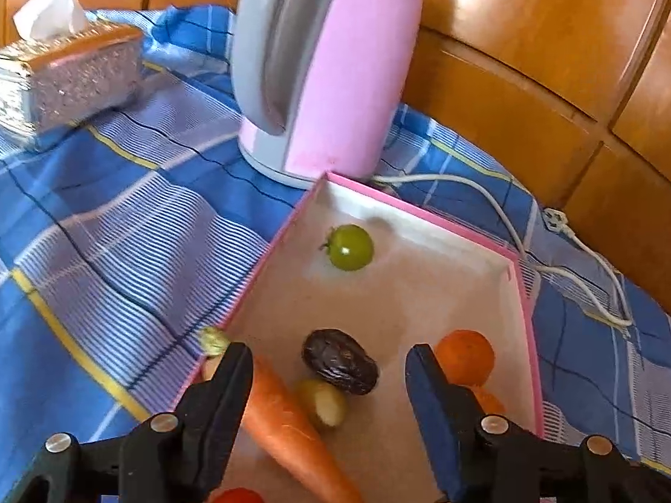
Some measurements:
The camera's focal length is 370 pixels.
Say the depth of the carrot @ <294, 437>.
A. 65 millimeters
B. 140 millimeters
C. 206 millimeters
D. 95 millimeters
B
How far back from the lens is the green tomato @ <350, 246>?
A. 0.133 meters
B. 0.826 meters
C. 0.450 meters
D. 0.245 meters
D
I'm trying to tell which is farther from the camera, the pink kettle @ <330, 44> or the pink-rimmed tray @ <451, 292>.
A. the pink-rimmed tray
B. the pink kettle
A
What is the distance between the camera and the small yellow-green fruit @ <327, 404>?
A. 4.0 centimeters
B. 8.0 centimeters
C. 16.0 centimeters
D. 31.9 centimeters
C
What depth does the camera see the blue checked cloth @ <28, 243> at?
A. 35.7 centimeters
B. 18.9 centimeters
B
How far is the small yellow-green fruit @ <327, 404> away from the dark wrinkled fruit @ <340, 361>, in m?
0.022 meters
